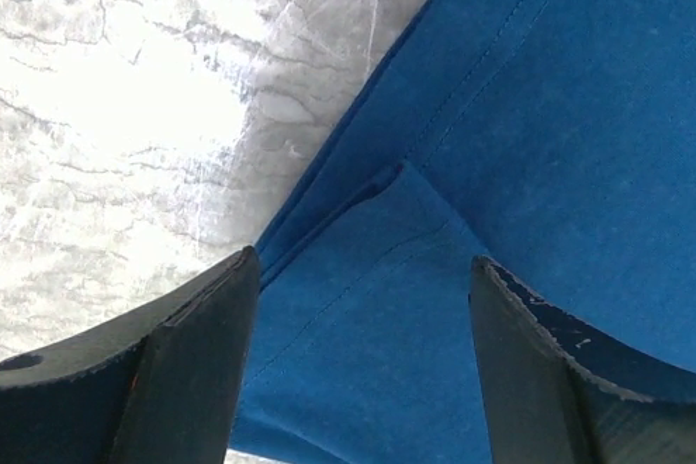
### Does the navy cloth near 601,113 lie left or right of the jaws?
Right, as far as I can tell.

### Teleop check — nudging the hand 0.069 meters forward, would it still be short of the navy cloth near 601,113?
No

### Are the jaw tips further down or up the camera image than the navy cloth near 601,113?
The jaw tips are further down in the camera image.

